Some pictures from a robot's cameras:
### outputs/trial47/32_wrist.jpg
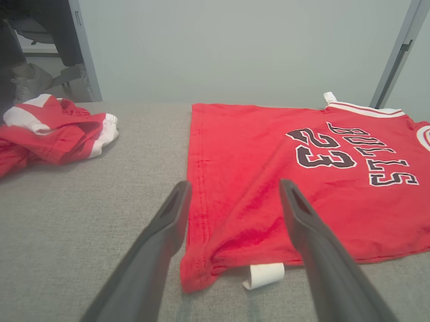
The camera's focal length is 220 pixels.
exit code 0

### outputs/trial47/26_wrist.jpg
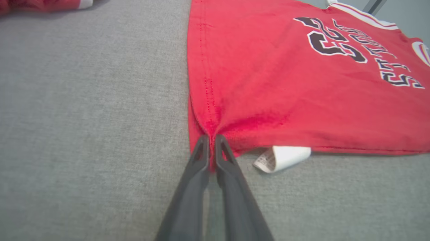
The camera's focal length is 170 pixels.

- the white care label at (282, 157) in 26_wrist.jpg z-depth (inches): 4
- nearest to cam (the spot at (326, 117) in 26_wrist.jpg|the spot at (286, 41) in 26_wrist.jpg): spot at (326, 117) in 26_wrist.jpg
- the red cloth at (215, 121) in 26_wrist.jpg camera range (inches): 4
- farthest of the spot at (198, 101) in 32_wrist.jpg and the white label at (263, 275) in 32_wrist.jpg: spot at (198, 101) in 32_wrist.jpg
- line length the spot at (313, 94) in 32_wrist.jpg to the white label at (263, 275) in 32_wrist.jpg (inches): 28
